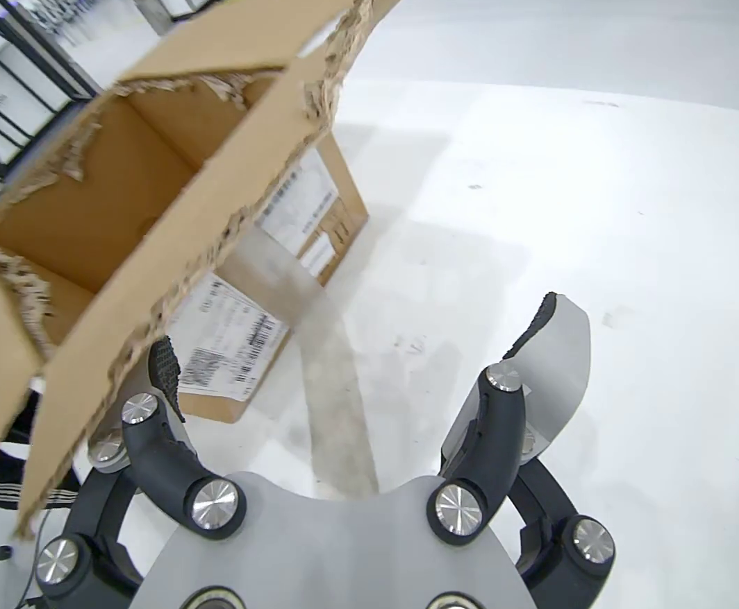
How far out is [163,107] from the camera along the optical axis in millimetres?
331

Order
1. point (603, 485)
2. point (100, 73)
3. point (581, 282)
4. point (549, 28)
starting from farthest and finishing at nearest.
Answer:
point (100, 73), point (549, 28), point (581, 282), point (603, 485)

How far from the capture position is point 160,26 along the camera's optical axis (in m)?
3.272

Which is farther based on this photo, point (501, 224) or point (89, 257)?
point (89, 257)

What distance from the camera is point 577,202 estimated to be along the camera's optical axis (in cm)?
27.3

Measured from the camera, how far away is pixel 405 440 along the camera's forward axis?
0.798 feet

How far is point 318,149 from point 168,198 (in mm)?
314

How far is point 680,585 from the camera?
168 millimetres

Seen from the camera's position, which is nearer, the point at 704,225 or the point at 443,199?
the point at 704,225

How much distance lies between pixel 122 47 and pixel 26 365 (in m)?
4.992

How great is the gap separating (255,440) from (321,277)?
0.490 feet

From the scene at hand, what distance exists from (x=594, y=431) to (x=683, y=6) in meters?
2.000

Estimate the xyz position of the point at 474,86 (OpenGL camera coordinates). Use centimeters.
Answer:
(12.1, 25.3, -37.0)

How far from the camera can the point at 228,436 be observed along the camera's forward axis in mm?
290

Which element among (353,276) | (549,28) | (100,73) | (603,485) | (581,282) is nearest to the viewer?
(603,485)

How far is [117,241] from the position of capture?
0.409 metres

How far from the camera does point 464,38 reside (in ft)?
5.097

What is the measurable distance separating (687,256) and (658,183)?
68 mm

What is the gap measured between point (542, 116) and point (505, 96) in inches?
2.12

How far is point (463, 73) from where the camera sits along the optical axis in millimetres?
1440

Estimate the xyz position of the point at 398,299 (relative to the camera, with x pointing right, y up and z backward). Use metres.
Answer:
(0.022, 0.003, -0.292)

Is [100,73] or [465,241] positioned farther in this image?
[100,73]

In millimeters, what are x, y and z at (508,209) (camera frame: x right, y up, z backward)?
(120, 82, -292)
